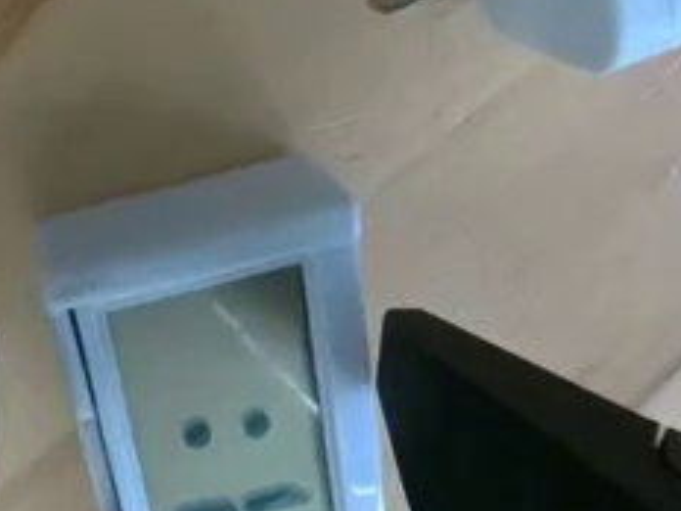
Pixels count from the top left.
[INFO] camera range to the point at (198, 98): 10.9 centimeters
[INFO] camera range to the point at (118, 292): 9.7 centimeters
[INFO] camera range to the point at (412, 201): 12.5 centimeters
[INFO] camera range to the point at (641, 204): 13.9 centimeters
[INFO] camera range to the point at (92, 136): 10.6 centimeters
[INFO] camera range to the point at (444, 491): 9.8 centimeters
